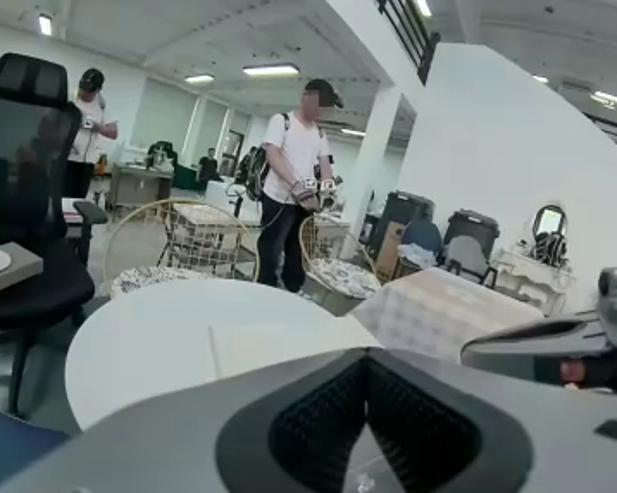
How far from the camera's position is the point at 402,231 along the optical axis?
108.45 inches

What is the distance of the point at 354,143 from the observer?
586.8 cm

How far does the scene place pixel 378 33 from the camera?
6.776 feet

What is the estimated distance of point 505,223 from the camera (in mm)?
2731

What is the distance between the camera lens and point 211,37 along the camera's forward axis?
9.328 ft

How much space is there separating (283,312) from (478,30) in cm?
737.3

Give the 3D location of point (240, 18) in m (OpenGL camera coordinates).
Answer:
(-0.917, 2.585, -2.415)

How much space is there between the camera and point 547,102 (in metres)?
2.261

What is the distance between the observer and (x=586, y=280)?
83.33 inches

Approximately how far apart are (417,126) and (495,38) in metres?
4.557

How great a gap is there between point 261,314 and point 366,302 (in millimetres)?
488

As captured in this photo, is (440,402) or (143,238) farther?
(143,238)

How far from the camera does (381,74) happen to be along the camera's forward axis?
99.43 inches

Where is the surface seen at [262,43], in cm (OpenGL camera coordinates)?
(-75.9, 278.9, -309.4)

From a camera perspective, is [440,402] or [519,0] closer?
[440,402]

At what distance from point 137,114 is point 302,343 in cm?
614.8

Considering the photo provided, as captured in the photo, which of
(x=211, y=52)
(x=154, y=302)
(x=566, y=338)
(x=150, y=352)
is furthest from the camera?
(x=211, y=52)

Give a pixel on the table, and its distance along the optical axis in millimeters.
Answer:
(152, 343), 389 millimeters
